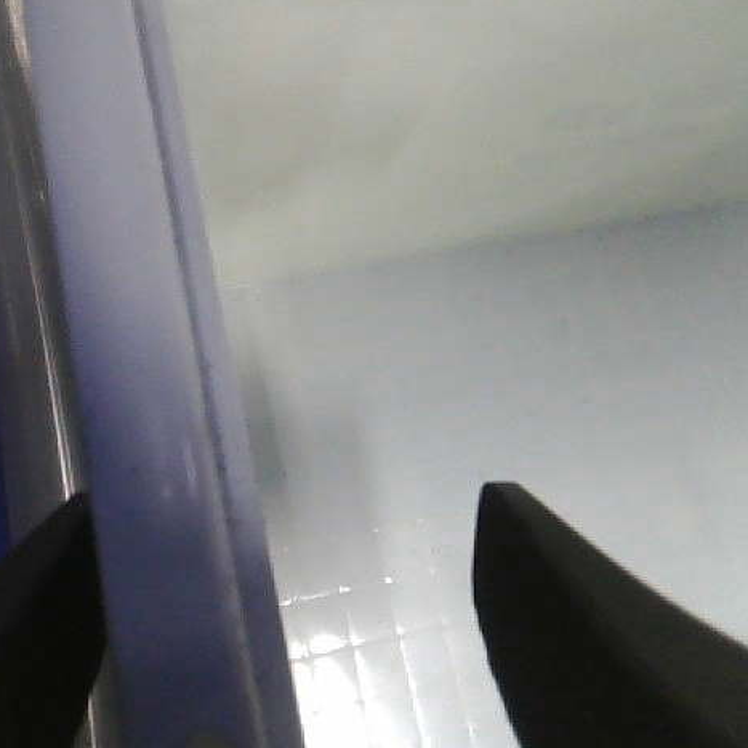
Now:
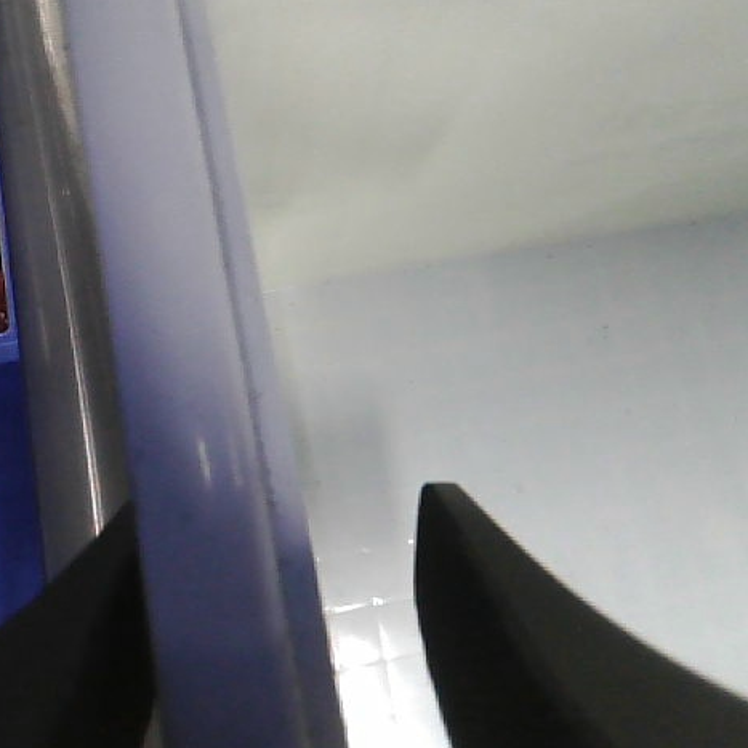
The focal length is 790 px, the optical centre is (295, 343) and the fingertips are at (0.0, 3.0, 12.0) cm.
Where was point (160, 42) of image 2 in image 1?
[115, 38]
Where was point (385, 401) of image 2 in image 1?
[353, 396]
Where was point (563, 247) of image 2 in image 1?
[522, 243]
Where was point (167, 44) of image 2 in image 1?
[121, 39]
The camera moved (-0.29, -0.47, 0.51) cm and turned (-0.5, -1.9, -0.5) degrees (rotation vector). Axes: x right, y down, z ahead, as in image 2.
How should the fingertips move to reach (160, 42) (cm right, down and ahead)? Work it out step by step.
Same point in image 1: (115, 38)
Lens distortion: small
With the camera's turn undone = (115, 38) rotated by (0.5, 1.9, 0.5) degrees = (144, 31)
Parallax in x = 144 − 160 = -16 px
Pixels from centre = 144 − 295 = -151 px
Depth = (focal length × move right − pixels from centre × move ahead) ÷ parallax = (790 × (-0.29) − (-151) × 0.51) ÷ (-16) = (-229.1 − (-77.01)) ÷ (-16) = -152.09 ÷ (-16) = 9.5 cm
Right of the camera = (x − centre x) × depth ÷ focal length = (160 − 295) × 9.5 ÷ 790 = -1.6 cm
Down from the camera = (y − centre y) × depth ÷ focal length = (42 − 343) × 9.5 ÷ 790 = -3.6 cm
From the fingertips = (right, down, depth) − fingertips = (-1.6, -3.6, 9.5) − (0.0, 3.0, 12.0) = (-1.6, -6.6, -2.5) cm
Would the fingertips close on that exact spot? no
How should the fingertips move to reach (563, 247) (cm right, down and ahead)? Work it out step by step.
Same point in image 1: (522, 243)
Lens distortion: small
With the camera's turn undone = (522, 243) rotated by (0.5, 1.9, 0.5) degrees = (552, 237)
Parallax in x = 552 − 563 = -11 px
Pixels from centre = 552 − 295 = 257 px
Depth = (focal length × move right − pixels from centre × move ahead) ÷ parallax = (790 × (-0.29) − 257 × 0.51) ÷ (-11) = (-229.1 − 131.07) ÷ (-11) = -360.17 ÷ (-11) = 32.7 cm
Right of the camera = (x − centre x) × depth ÷ focal length = (563 − 295) × 32.7 ÷ 790 = 11.1 cm
Down from the camera = (y − centre y) × depth ÷ focal length = (247 − 343) × 32.7 ÷ 790 = -4.0 cm
From the fingertips = (right, down, depth) − fingertips = (11.1, -4.0, 32.7) − (0.0, 3.0, 12.0) = (11.1, -7.0, 20.7) cm
Would the fingertips close on that exact spot? no
